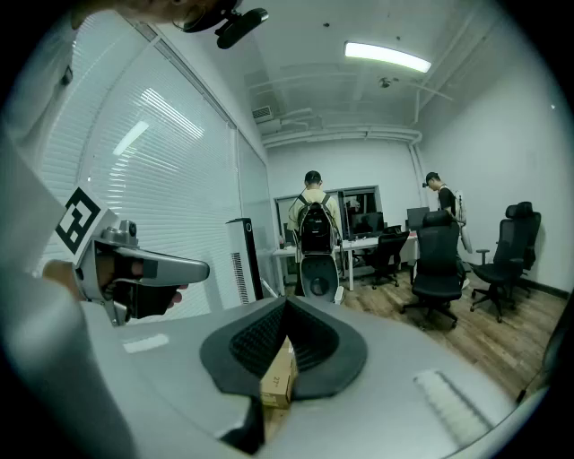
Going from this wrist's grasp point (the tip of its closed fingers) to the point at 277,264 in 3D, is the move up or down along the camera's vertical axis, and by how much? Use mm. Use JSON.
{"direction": "down", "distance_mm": 528}

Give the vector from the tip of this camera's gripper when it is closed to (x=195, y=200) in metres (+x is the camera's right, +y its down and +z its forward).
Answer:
(-0.567, -0.241, 0.655)

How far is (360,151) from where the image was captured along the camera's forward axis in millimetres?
2415

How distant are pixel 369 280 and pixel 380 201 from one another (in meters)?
1.599

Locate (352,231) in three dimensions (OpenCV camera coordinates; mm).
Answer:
(1212, 36, 2341)

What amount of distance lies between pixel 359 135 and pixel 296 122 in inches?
50.95

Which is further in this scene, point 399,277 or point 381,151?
point 381,151

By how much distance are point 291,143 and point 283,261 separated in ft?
8.140

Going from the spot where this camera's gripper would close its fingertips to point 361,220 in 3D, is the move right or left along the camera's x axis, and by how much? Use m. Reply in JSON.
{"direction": "right", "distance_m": 1.384}

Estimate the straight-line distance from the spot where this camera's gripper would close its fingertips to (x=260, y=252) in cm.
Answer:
165.5

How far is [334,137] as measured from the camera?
230.1 cm

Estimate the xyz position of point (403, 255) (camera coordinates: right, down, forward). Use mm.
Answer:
(2565, 574, 2394)

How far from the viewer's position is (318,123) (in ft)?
7.161

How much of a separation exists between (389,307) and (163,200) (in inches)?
93.93

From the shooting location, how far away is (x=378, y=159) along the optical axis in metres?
2.372

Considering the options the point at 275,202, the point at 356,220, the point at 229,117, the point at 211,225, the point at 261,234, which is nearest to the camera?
the point at 211,225

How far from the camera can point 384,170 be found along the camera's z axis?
2375mm

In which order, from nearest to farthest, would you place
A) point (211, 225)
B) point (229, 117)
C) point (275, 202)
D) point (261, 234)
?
1. point (211, 225)
2. point (229, 117)
3. point (261, 234)
4. point (275, 202)

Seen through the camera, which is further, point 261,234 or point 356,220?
point 356,220

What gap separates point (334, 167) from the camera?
2532mm

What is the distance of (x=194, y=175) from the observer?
755 mm

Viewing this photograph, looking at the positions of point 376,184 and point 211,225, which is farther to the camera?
point 376,184

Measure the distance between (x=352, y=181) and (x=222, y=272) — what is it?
273.8 centimetres

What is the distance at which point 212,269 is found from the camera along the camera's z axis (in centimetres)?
83.1

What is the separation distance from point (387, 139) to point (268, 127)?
2.617 m

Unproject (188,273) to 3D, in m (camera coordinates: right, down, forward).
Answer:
(-0.100, 0.045, 0.118)

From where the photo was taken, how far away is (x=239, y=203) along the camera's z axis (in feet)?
4.387
